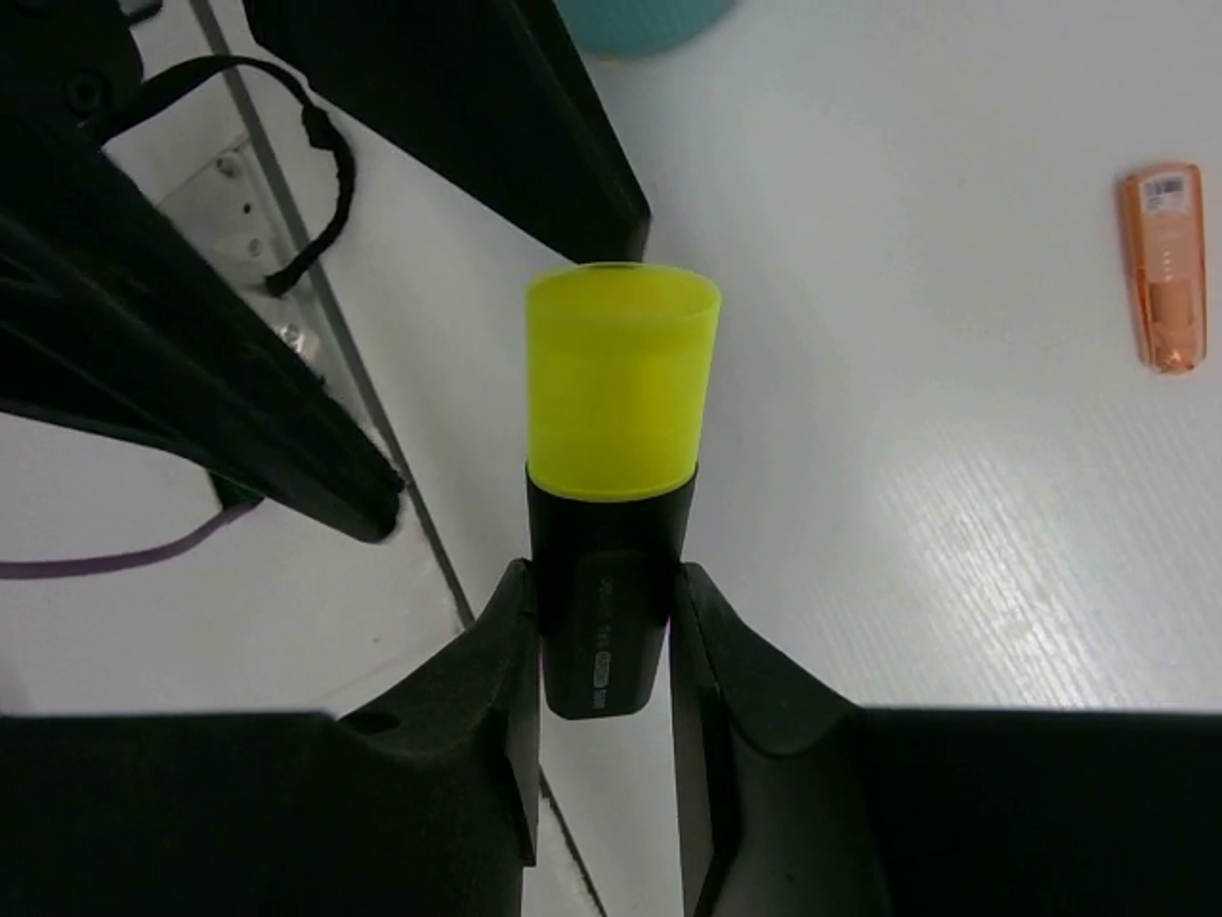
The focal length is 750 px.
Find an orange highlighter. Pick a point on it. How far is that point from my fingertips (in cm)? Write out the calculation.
Where the fingertips would meet: pixel (610, 577), depth ~ 14.9 cm
Orange highlighter: pixel (1159, 195), depth ~ 30.1 cm
Ahead = object depth - fingertip depth = 30.1 - 14.9 = 15.2 cm
Right of the fingertips ~ 22.0 cm
Down from the fingertips ~ -13.2 cm
Straight-line distance = sqrt(ahead**2 + right**2 + down**2) = sqrt(15.2**2 + 22.0**2 + (-13.2)**2) = 29.8 cm
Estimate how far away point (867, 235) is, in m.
0.349
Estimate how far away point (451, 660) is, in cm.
9.4
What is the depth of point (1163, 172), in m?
0.301
